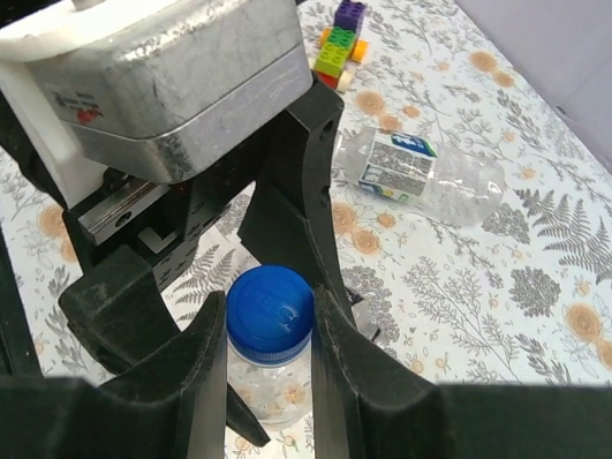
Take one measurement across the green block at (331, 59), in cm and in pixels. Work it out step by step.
Actual size ≈ 3.9 cm
Edges: (325, 74), (338, 46)
Size in the image = √((338 - 325)² + (74 - 46)²) = 31 px
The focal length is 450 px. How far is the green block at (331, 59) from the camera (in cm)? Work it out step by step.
Distance from the camera = focal length × actual size / size in the image = 450 × 3.9 / 31 = 56.6 cm
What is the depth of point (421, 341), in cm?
45.9
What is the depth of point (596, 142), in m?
0.599
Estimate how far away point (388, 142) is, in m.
0.478
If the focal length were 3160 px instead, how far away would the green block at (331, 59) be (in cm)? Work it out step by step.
Distance from the camera = focal length × actual size / size in the image = 3160 × 3.9 / 31 = 397.5 cm
